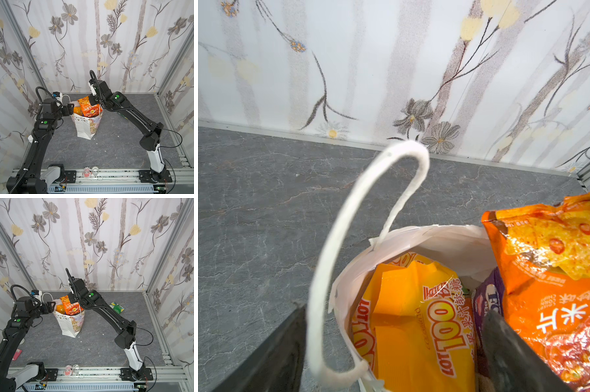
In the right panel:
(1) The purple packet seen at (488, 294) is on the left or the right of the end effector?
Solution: Right, that's it.
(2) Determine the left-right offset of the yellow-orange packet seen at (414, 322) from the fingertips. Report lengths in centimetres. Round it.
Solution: Approximately 2 cm right.
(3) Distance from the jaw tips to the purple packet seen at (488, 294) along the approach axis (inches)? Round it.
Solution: About 2 in along the axis.
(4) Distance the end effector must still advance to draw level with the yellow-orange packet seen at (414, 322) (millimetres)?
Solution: Something like 68 mm.
